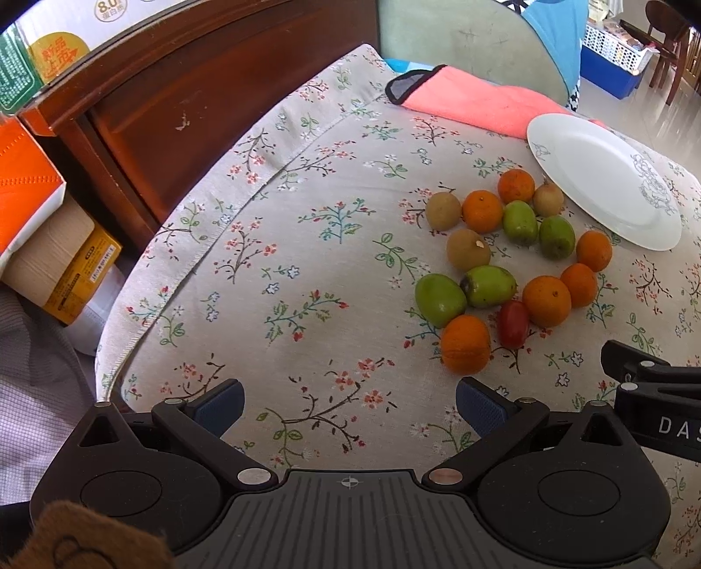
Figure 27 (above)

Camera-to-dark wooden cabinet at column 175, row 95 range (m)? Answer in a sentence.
The dark wooden cabinet at column 175, row 95 appears at a camera distance of 0.199 m.
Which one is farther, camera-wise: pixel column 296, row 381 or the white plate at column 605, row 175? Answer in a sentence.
Between pixel column 296, row 381 and the white plate at column 605, row 175, the more distant from the lens is the white plate at column 605, row 175.
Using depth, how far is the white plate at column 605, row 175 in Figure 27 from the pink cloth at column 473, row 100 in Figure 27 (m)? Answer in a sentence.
Measured in 3D, the distance from the white plate at column 605, row 175 in Figure 27 to the pink cloth at column 473, row 100 in Figure 27 is 0.167 m.
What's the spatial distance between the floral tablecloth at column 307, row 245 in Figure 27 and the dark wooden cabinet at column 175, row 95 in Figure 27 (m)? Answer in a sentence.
distance from the floral tablecloth at column 307, row 245 in Figure 27 to the dark wooden cabinet at column 175, row 95 in Figure 27 is roughly 0.173 m
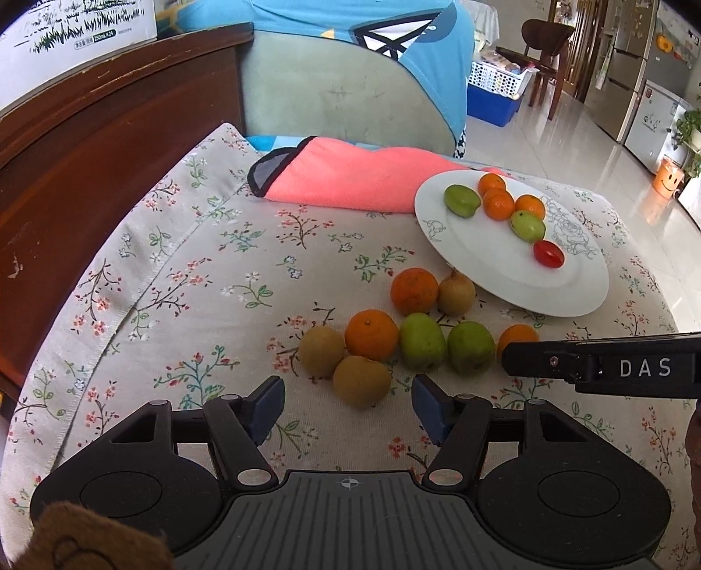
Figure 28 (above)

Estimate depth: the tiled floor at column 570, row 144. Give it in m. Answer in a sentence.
The distance from the camera to the tiled floor at column 570, row 144 is 1.520 m.
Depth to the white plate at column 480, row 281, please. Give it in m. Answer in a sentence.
Relative to the camera, the white plate at column 480, row 281 sits at a depth of 0.224 m.
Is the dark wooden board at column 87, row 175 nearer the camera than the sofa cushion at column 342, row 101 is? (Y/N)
Y.
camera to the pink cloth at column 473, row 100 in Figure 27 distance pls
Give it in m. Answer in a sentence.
The distance between the camera and the pink cloth at column 473, row 100 in Figure 27 comes out to 0.293 m.
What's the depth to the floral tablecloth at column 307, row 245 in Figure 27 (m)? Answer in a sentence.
From the look of it, the floral tablecloth at column 307, row 245 in Figure 27 is 0.238 m from the camera.
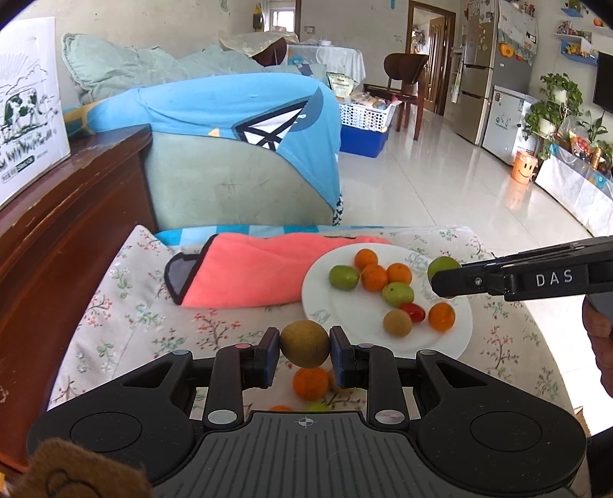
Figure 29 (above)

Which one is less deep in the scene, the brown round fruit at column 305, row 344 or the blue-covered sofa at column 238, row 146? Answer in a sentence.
Looking at the brown round fruit at column 305, row 344 and the blue-covered sofa at column 238, row 146, the camera sits closer to the brown round fruit.
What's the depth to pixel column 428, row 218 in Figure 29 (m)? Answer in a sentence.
The range from the camera to pixel column 428, row 218 in Figure 29 is 1.169 m.
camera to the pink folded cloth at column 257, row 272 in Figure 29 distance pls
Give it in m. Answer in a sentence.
The range from the camera to the pink folded cloth at column 257, row 272 in Figure 29 is 0.329 m.
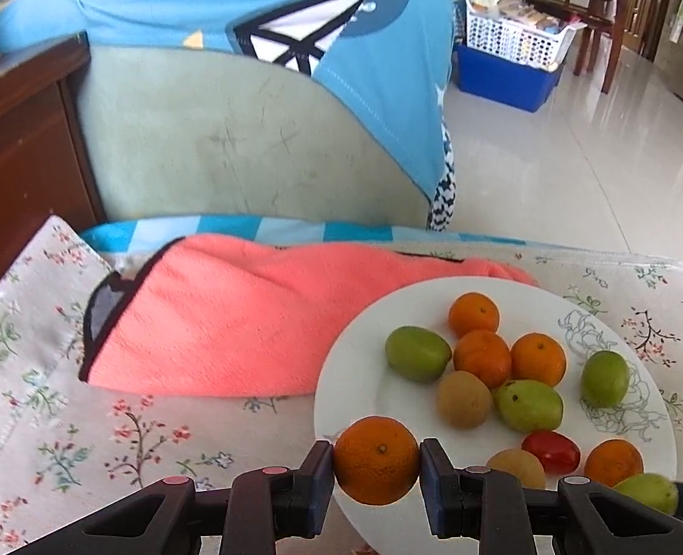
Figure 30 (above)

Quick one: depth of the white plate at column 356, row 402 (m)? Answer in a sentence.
Relative to the camera, the white plate at column 356, row 402 sits at a depth of 0.224 m.
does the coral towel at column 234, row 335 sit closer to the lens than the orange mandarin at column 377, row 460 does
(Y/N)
N.
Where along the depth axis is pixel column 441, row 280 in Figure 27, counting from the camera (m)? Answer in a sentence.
Pixel column 441, row 280 in Figure 27 is at a depth of 0.189 m.
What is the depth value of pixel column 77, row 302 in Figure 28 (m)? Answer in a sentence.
The camera is separated from pixel column 77, row 302 in Figure 28 by 0.178 m.
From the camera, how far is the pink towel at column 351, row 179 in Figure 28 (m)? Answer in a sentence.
The pink towel at column 351, row 179 in Figure 28 has a depth from the camera of 0.294 m.
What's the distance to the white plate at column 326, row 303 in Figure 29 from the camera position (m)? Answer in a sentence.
Looking through the camera, the white plate at column 326, row 303 in Figure 29 is about 0.313 m away.
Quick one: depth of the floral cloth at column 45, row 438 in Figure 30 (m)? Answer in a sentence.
The floral cloth at column 45, row 438 in Figure 30 has a depth from the camera of 0.219 m.
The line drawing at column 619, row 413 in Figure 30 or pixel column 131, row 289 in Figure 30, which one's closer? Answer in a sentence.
In the comparison between pixel column 131, row 289 in Figure 30 and the line drawing at column 619, row 413 in Figure 30, the closer to the camera is the line drawing at column 619, row 413 in Figure 30.
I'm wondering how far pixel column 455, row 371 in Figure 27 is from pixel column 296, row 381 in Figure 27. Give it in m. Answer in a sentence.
As the crow flies, pixel column 296, row 381 in Figure 27 to pixel column 455, row 371 in Figure 27 is 0.092 m.
